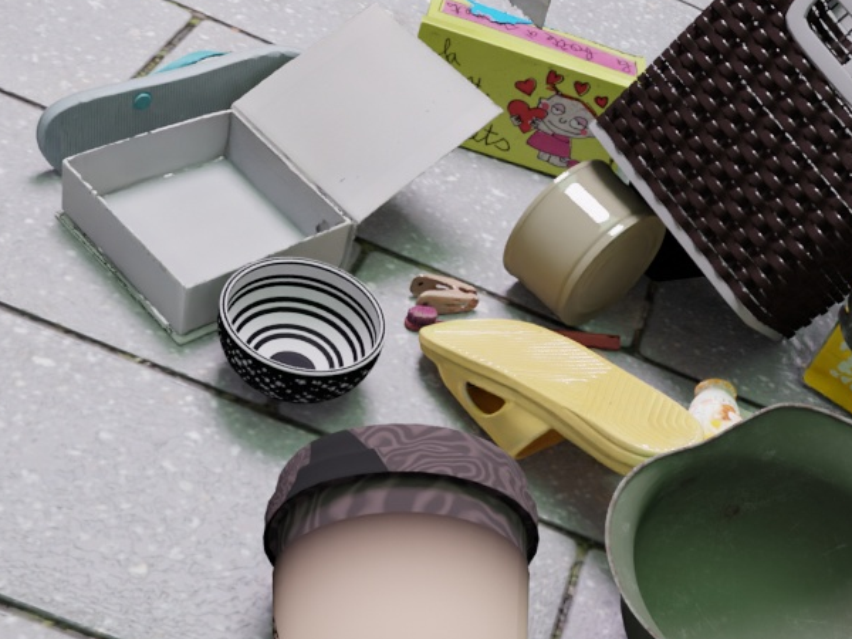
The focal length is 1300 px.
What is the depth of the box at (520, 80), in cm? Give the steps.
Edges: (421, 18), (625, 89)
Real size ≈ 20.8 cm
Size in the image = √((625 − 421)² + (89 − 18)²) = 216 px
Distance = focal length × real size / size in the image = 1300 × 20.8 / 216 = 125.2 cm
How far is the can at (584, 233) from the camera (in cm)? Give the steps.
Edges: (633, 190), (534, 295)
Real size ≈ 12.5 cm
Size in the image = √((633 − 534)² + (295 − 190)²) = 144 px
Distance = focal length × real size / size in the image = 1300 × 12.5 / 144 = 112.8 cm
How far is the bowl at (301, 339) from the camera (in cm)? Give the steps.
Edges: (217, 329), (385, 329)
Real size ≈ 12.5 cm
Size in the image = 385 − 217 = 168 px
Distance = focal length × real size / size in the image = 1300 × 12.5 / 168 = 96.7 cm
